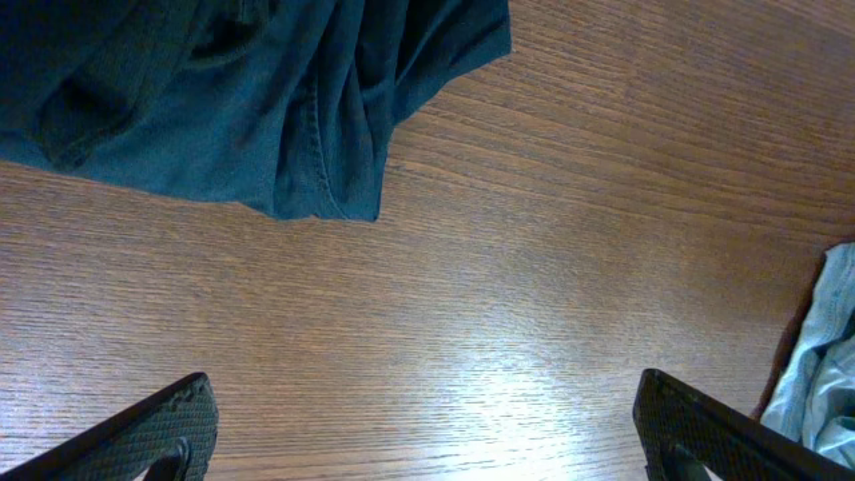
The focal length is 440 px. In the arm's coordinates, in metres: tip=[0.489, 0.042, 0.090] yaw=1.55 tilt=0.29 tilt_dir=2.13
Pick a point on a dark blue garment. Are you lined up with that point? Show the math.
Dark blue garment: pixel (262, 132)
Where the gripper would land: (371, 254)
Error right in the image ≈ -0.035 m
Error up in the image ≈ 0.053 m
Image right, in the arm's axes = (cos(yaw), sin(yaw)) = (cos(1.55), sin(1.55)) = (0.021, 1.000)
Image up, in the arm's axes = (-sin(yaw), cos(yaw)) = (-1.000, 0.021)
Move = error right * image right + error up * image up = -0.035 * (0.021, 1.000) + 0.053 * (-1.000, 0.021) = (-0.054, -0.034) m
New position = tip + move = (0.489, 0.042) + (-0.054, -0.034) = (0.435, 0.008) m
Length of the move = sqrt((-0.054)^2 + (-0.034)^2) = 0.064 m
Lined up (within 0.02 m)? 0.064 >= 0.02, so no
